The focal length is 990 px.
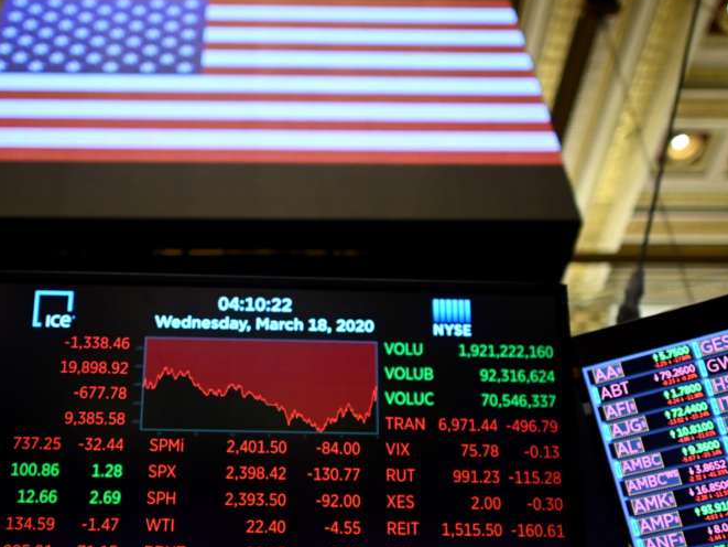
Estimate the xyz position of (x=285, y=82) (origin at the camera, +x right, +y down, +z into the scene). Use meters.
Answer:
(-0.29, -0.71, 3.72)

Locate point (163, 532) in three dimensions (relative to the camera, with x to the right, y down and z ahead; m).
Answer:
(-0.53, 0.68, 2.58)

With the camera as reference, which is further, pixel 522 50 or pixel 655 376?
pixel 522 50

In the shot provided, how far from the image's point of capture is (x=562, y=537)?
270 centimetres

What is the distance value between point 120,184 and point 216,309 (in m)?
0.64

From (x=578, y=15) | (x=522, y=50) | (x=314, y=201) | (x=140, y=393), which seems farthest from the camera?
(x=578, y=15)

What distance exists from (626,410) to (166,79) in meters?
2.00

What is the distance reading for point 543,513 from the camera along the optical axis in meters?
2.73

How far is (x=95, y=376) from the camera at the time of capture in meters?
2.75

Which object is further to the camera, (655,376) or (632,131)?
(632,131)

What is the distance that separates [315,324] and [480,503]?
687mm

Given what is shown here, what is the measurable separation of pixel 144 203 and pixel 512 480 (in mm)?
1432

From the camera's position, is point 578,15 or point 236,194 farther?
point 578,15

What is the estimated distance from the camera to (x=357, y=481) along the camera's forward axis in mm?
2697

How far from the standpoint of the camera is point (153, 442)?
2.67 metres

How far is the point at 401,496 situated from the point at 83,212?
1.34 m

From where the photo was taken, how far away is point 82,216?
10.1ft

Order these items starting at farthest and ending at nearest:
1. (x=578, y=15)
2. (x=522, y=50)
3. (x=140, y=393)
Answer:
1. (x=578, y=15)
2. (x=522, y=50)
3. (x=140, y=393)

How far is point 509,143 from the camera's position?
3.52 m

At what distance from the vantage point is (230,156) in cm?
340

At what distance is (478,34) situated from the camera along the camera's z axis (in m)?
4.11

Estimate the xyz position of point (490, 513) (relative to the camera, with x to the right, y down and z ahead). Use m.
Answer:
(0.34, 0.65, 2.70)

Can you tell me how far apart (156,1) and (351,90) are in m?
0.98
